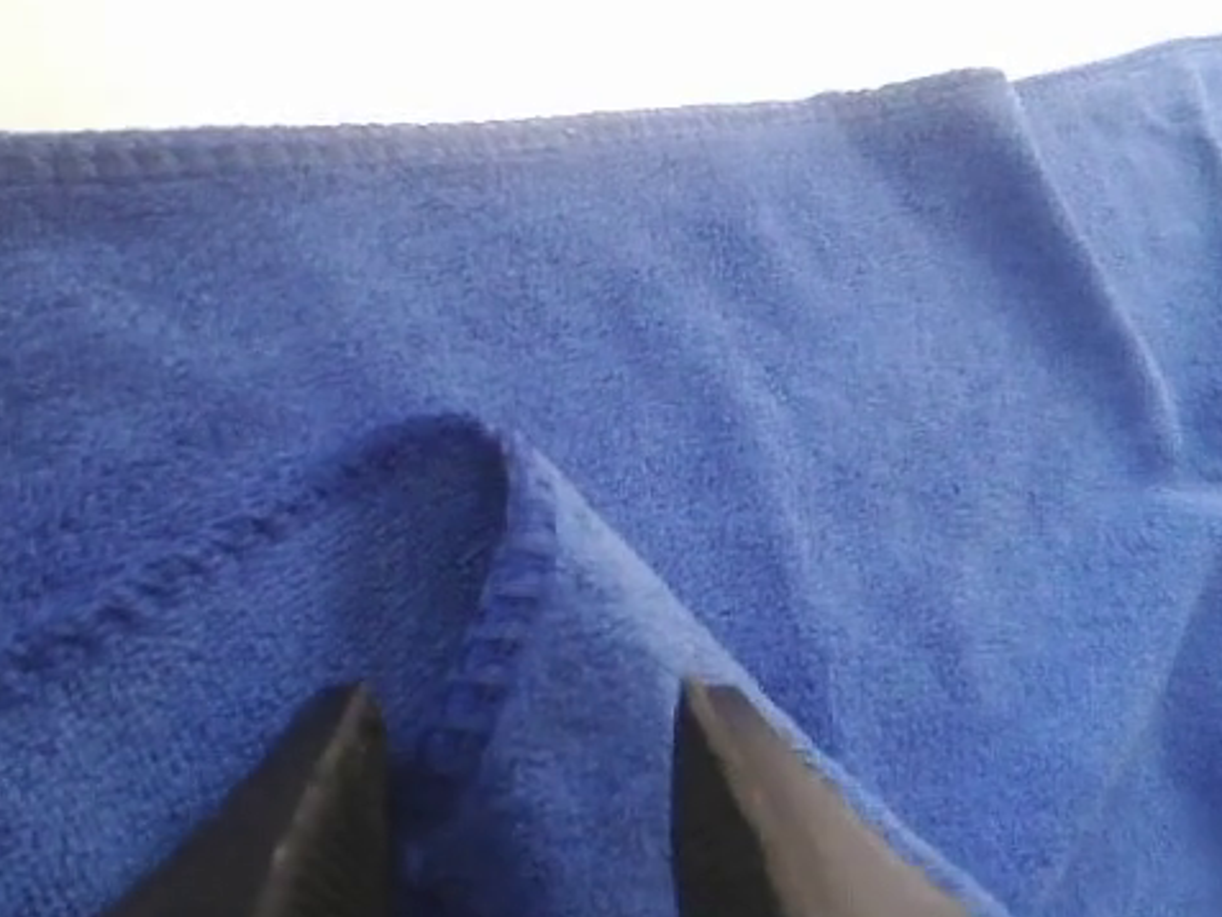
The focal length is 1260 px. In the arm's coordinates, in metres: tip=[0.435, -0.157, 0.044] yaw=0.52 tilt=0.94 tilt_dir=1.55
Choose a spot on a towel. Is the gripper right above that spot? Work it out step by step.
Towel: pixel (541, 654)
Where the gripper would land: (489, 784)
Gap right in the image ≈ 0.004 m
Gap up in the image ≈ 0.013 m
Image right, in the arm's axes = (cos(yaw), sin(yaw)) = (cos(0.52), sin(0.52)) = (0.868, 0.497)
Image up, in the arm's axes = (-sin(yaw), cos(yaw)) = (-0.497, 0.868)
Move = gap right * image right + gap up * image up = 0.004 * (0.868, 0.497) + 0.013 * (-0.497, 0.868) = (-0.003, 0.013) m
Target = tip + move = (0.435, -0.157) + (-0.003, 0.013) = (0.432, -0.144) m
Length of the move = sqrt((-0.003)^2 + 0.013^2) = 0.013 m
Lined up (within 0.02 m)? 0.013 < 0.02, so yes
